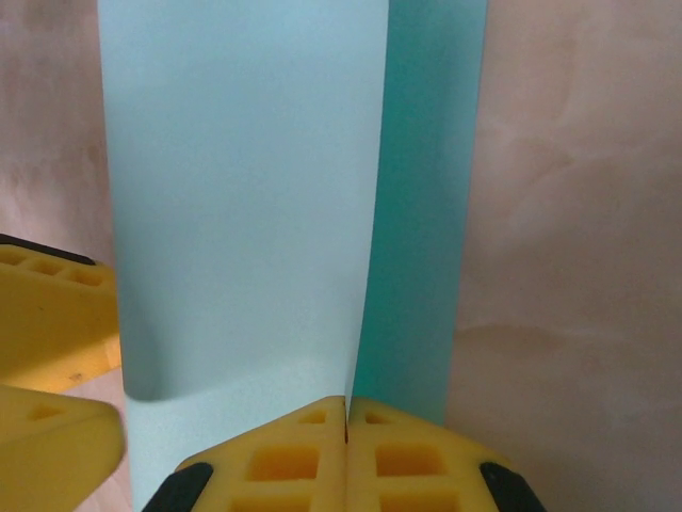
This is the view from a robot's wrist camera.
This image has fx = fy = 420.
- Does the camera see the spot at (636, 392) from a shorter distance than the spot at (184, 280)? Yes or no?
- yes
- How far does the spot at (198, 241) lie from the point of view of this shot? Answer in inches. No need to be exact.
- Somewhere near 4 inches.
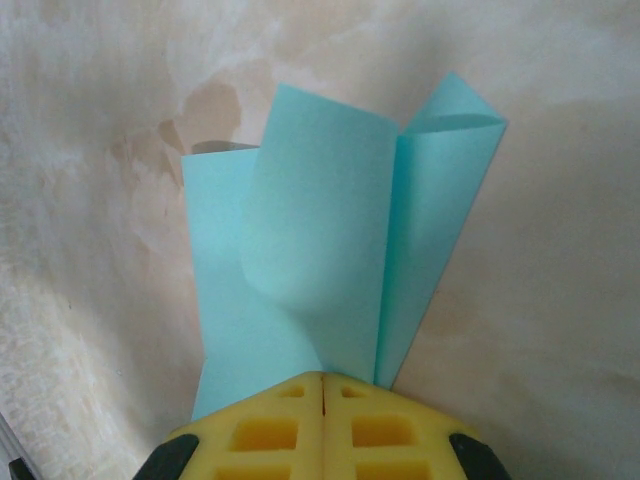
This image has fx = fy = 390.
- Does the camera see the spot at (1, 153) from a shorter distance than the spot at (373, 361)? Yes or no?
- no
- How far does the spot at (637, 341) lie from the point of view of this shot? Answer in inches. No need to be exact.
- Somewhere near 2 inches.
